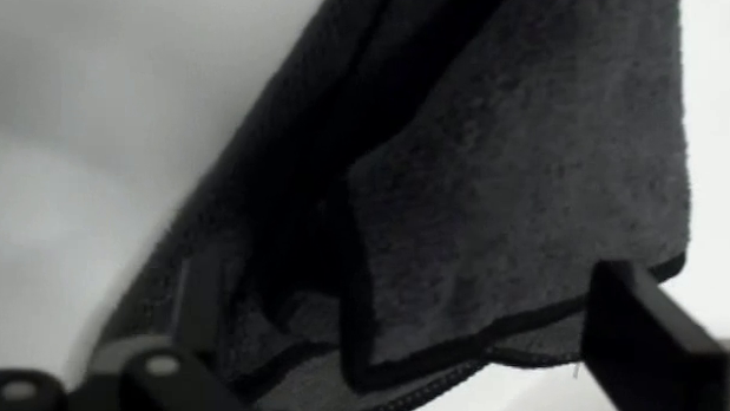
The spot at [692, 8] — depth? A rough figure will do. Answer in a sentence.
Measured from the camera, the spot at [692, 8] is 27 centimeters away.
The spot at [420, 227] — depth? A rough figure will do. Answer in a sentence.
Measured from the camera, the spot at [420, 227] is 19 centimeters away.
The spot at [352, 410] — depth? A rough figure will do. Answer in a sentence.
Measured from the camera, the spot at [352, 410] is 25 centimeters away.
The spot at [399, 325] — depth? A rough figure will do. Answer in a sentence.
Measured from the camera, the spot at [399, 325] is 19 centimeters away.
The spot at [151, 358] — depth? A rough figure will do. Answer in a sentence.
Measured from the camera, the spot at [151, 358] is 12 centimeters away.
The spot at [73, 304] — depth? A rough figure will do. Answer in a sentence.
Measured from the camera, the spot at [73, 304] is 21 centimeters away.
